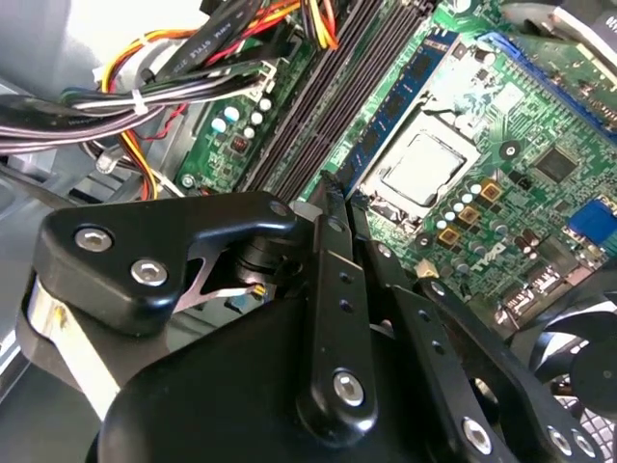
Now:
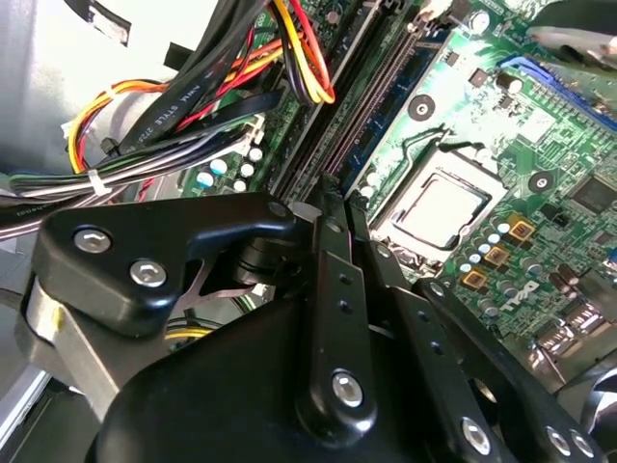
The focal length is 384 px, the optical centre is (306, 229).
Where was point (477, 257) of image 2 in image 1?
[452, 214]
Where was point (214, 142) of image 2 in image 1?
[234, 81]
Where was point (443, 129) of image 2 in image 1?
[428, 95]
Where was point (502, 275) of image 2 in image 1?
[474, 235]
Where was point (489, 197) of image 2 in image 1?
[464, 160]
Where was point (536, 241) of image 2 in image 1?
[504, 205]
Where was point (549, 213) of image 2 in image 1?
[515, 178]
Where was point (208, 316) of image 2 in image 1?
hidden
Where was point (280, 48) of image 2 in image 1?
[297, 2]
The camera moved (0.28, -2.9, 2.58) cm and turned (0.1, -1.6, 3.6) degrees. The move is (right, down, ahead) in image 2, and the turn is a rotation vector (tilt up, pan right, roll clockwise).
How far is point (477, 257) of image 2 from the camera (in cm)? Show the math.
Same point in image 1: (452, 214)
Lens distortion: small
Corrected for the turn = (452, 214) rotated by (-0.1, 1.6, -3.6) degrees = (463, 205)
Parallax in y = 205 − 257 = -52 px
Pixels from centre = 205 − 229 = -24 px
Depth = (focal length × move down − pixels from centre × move ahead) ÷ parallax = (384 × (-2.9) − (-24) × 2.58) ÷ (-52) = (-1113.6 − (-61.92)) ÷ (-52) = -1051.68 ÷ (-52) = 20.2 cm
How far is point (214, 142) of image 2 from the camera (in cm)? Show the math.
Same point in image 1: (234, 81)
Lens distortion: small
Corrected for the turn = (234, 81) rotated by (-0.1, 1.6, -3.6) degrees = (236, 87)
Parallax in y = 87 − 142 = -55 px
Pixels from centre = 87 − 229 = -142 px
Depth = (focal length × move down − pixels from centre × move ahead) ÷ parallax = (384 × (-2.9) − (-142) × 2.58) ÷ (-55) = (-1113.6 − (-366.36)) ÷ (-55) = -747.24 ÷ (-55) = 13.6 cm
